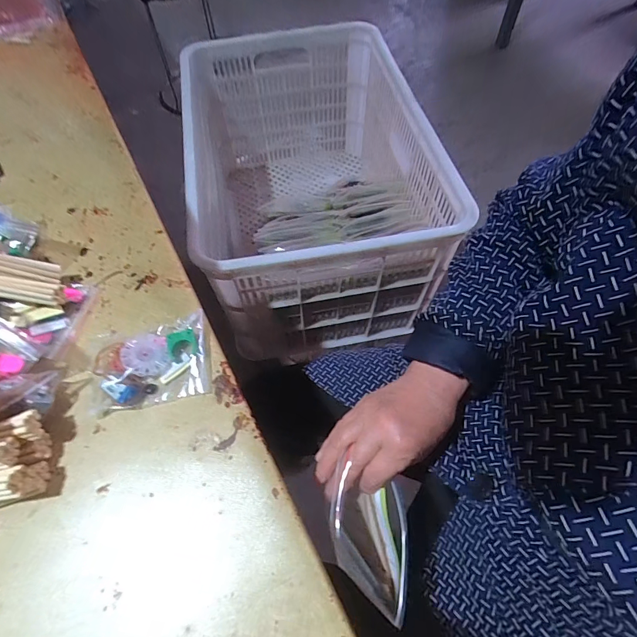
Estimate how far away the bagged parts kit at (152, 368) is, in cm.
33.3
